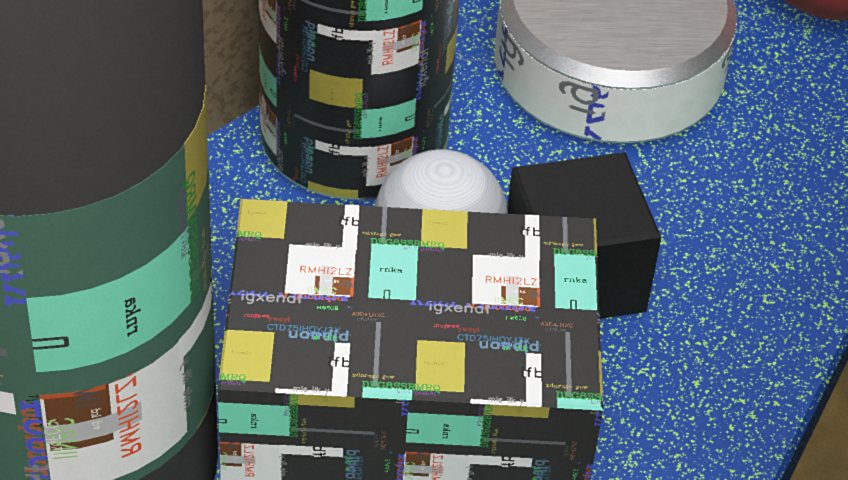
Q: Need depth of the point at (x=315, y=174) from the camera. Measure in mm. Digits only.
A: 707
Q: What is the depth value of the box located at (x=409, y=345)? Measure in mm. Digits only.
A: 595
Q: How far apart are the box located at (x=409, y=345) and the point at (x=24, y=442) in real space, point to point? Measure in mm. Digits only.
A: 112
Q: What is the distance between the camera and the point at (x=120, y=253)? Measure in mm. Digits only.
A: 516
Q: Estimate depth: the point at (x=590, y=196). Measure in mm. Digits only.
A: 671
